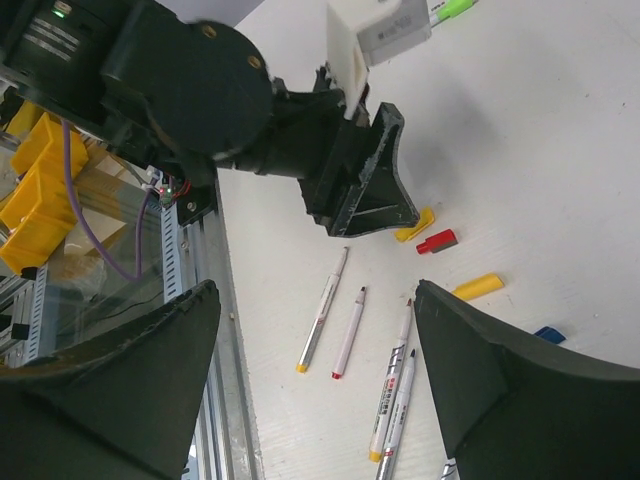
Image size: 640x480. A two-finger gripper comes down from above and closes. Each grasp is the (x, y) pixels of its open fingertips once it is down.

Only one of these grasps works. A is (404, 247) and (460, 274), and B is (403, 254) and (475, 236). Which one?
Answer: B

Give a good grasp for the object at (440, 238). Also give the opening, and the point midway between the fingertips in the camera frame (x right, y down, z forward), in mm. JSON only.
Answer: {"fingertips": [[431, 228], [444, 261]], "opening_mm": 34, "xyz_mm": [103, 2, 344]}

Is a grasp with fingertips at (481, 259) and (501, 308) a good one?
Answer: Yes

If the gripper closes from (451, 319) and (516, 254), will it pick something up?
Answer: Yes

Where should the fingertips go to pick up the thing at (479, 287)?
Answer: [[457, 306], [507, 266]]

